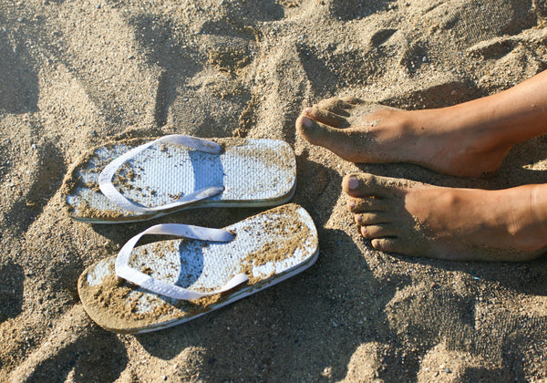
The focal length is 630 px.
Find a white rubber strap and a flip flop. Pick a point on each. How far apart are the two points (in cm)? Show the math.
White rubber strap: pixel (160, 284), depth ≈ 64.4 cm
Flip flop: pixel (196, 269), depth ≈ 67.2 cm
Difference across the image ≈ 3.5 cm
Depth difference = 67.2 - 64.4 = 2.8 cm
Total distance = √(difference across the image² + depth difference²) = √(3.5² + 2.8²) = 4.5 cm
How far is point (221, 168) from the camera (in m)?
0.734
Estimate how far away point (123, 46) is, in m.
0.819
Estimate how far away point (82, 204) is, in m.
0.703
